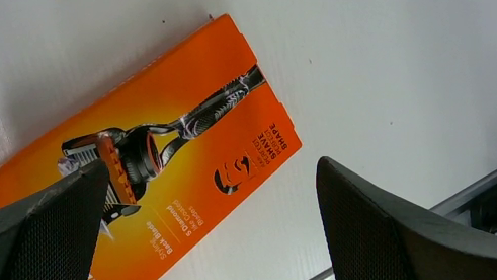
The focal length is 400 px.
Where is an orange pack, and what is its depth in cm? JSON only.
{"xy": [189, 136], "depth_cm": 22.4}
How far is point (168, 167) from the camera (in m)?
0.221
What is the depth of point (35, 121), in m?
0.210
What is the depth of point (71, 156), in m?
0.199
